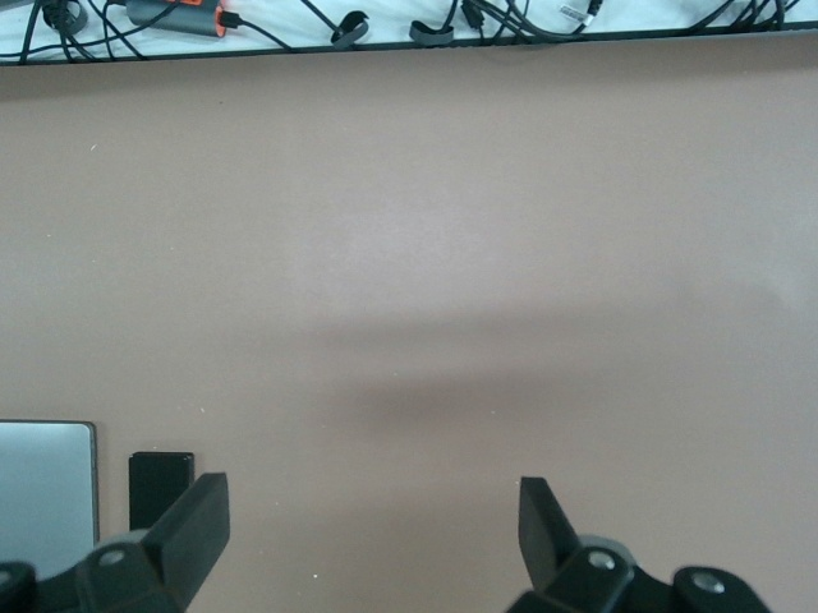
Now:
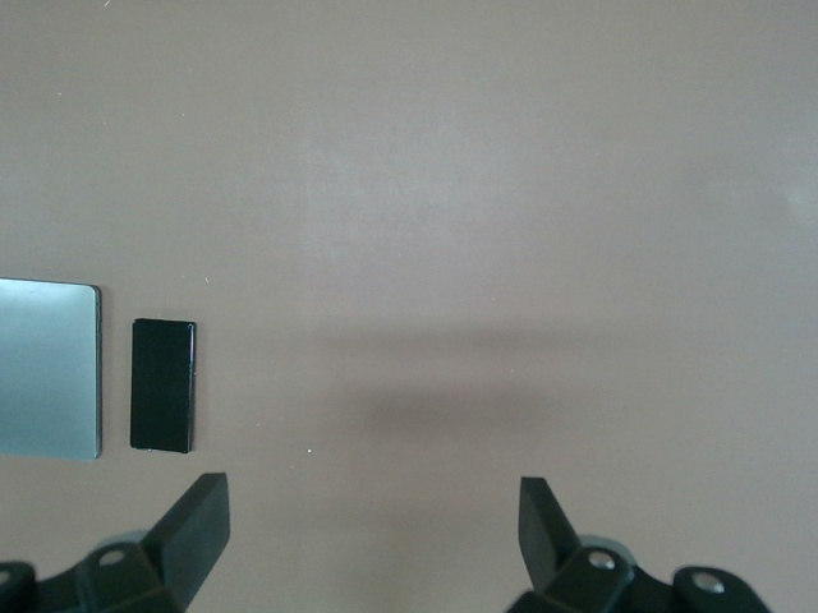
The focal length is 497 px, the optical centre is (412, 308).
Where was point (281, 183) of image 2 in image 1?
[273, 308]
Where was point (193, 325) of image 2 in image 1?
[191, 455]
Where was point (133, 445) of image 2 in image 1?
hidden
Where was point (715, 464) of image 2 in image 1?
[733, 560]
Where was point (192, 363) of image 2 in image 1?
hidden
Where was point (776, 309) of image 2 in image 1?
[778, 399]
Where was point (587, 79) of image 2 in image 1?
[570, 188]
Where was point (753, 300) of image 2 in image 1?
[754, 392]
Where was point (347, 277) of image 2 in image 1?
[344, 398]
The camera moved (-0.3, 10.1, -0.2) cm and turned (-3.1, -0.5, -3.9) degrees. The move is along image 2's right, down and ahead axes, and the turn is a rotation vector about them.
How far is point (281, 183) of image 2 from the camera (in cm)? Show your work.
Same point in image 1: (273, 308)
Lens distortion: small
With the camera's turn undone = (273, 308) rotated by (3.1, 0.5, 3.9) degrees = (279, 272)
Parallax in y = 272 − 183 = 89 px
Pixels from centre = 272 − 308 = -36 px
Depth = (focal length × move down − pixels from centre × move ahead) / parallax = (497 × 10.1 − (-36) × (-0.2)) / 89 = (5019.7 − 7.2) / 89 = 5012.5 / 89 = 56.3 cm
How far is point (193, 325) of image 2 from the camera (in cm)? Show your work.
Same point in image 1: (191, 455)
Lens distortion: small
With the camera's turn undone = (191, 455) rotated by (3.1, 0.5, 3.9) degrees = (191, 411)
Parallax in y = 411 − 325 = 86 px
Pixels from centre = 411 − 308 = 103 px
Depth = (focal length × move down − pixels from centre × move ahead) / parallax = (497 × 10.1 − 103 × (-0.2)) / 86 = (5019.7 − (-20.6)) / 86 = 5040.3 / 86 = 58.6 cm
